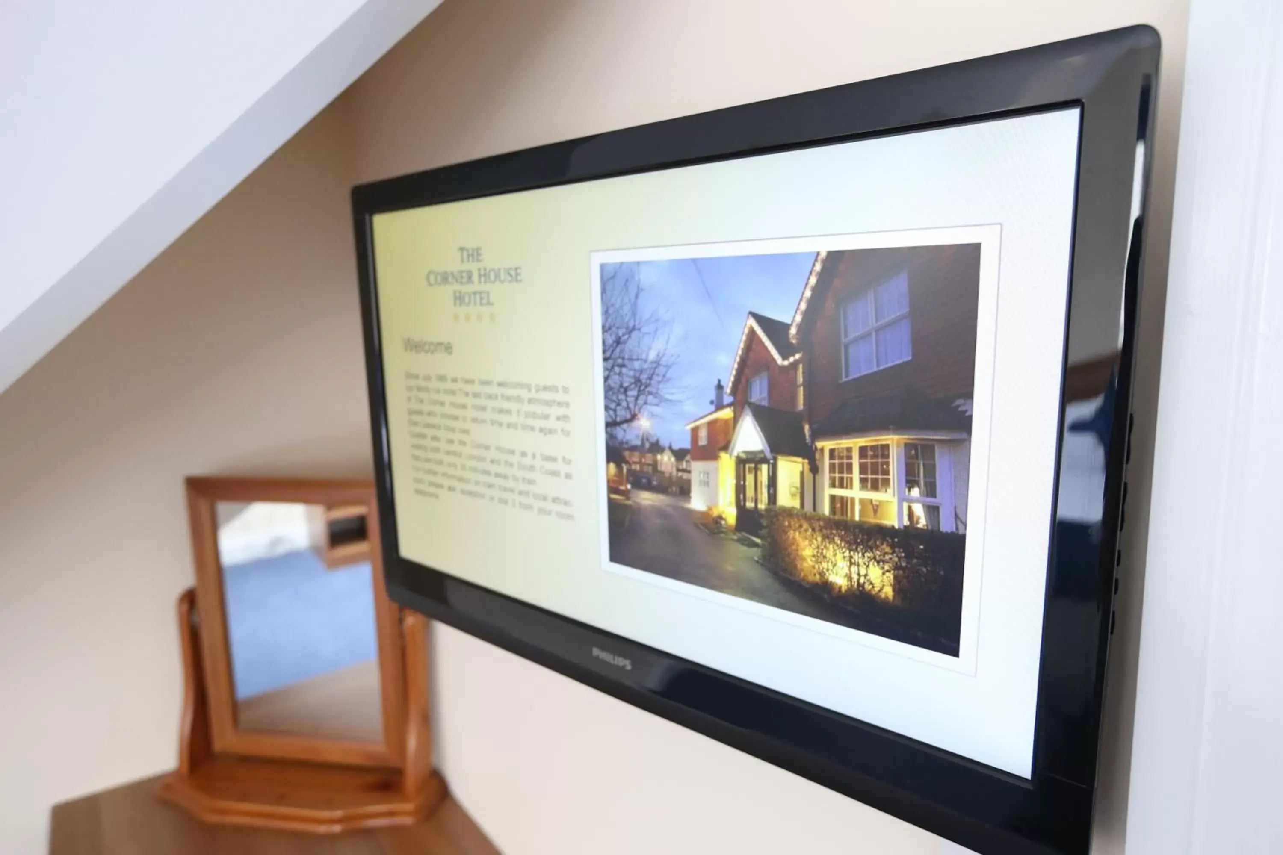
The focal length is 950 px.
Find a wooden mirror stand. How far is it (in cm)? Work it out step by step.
Location: (298, 758)
Opposite edges: (239, 478), (334, 832)
Span in the image = √((334 - 239)² + (832 - 478)²) = 367 px
True span ≈ 51.1 cm
Distance = focal length × true span / span in the image = 950 × 51.1 / 367 = 132.3 cm
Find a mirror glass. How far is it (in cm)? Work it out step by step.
Location: (300, 619)
Opposite edges: (275, 501), (323, 737)
Span in the image = √((323 - 275)² + (737 - 501)²) = 241 px
True span ≈ 34.2 cm
Distance = focal length × true span / span in the image = 950 × 34.2 / 241 = 134.8 cm
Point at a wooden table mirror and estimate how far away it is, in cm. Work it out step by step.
Location: (299, 663)
Opposite edges: (266, 478), (327, 832)
Span in the image = √((327 - 266)² + (832 - 478)²) = 359 px
True span ≈ 50.6 cm
Distance = focal length × true span / span in the image = 950 × 50.6 / 359 = 133.9 cm
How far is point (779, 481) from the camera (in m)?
0.714
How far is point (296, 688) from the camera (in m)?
1.380
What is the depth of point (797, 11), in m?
0.728
